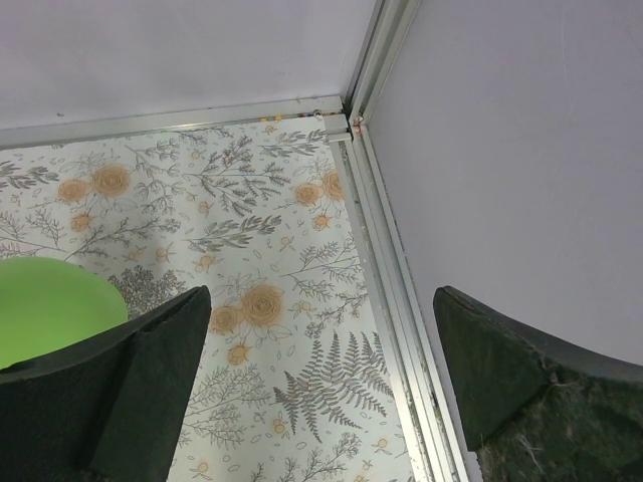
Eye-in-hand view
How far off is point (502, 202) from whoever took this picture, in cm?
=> 31.2
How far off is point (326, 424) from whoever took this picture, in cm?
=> 39.6
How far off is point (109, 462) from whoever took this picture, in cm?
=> 8.0
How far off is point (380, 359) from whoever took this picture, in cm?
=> 42.4
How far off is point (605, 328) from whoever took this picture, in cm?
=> 24.0
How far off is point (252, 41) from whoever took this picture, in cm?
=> 41.5
